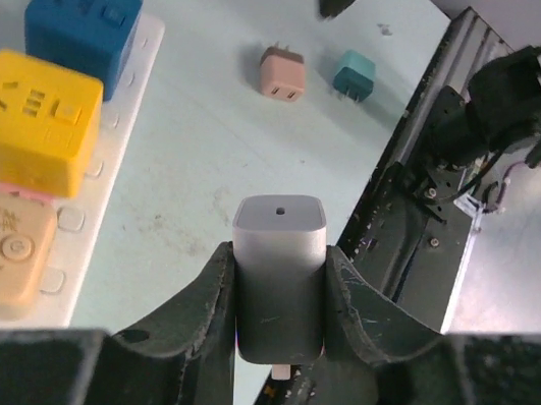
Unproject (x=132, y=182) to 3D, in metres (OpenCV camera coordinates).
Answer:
(-0.110, -0.016, 0.357)

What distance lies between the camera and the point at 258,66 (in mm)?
458

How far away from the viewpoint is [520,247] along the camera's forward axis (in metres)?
0.536

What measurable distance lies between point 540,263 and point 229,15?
48.4cm

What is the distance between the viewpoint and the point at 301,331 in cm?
12.4

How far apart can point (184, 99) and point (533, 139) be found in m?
0.337

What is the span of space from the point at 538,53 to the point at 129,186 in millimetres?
388

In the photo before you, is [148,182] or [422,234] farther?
[422,234]

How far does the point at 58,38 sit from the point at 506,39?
2.275 ft

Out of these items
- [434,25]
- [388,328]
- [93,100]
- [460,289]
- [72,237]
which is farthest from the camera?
[434,25]

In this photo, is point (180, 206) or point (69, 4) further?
point (180, 206)

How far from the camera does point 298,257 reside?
0.395 ft

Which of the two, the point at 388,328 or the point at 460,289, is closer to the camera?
the point at 388,328

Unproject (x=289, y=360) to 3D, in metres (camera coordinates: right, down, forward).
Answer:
(0.006, 0.046, 0.128)

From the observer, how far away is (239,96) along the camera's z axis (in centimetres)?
43.4

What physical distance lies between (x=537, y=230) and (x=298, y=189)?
36.1cm

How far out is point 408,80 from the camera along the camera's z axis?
1.845ft

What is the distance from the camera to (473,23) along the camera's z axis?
26.91 inches

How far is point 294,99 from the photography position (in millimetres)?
456

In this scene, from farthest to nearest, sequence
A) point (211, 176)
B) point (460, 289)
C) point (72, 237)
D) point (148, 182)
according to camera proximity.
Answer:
point (460, 289)
point (211, 176)
point (148, 182)
point (72, 237)

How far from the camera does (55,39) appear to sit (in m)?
0.284

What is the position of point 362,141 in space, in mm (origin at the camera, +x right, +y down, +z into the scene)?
(103, -68, 486)

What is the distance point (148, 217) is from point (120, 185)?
0.108 ft
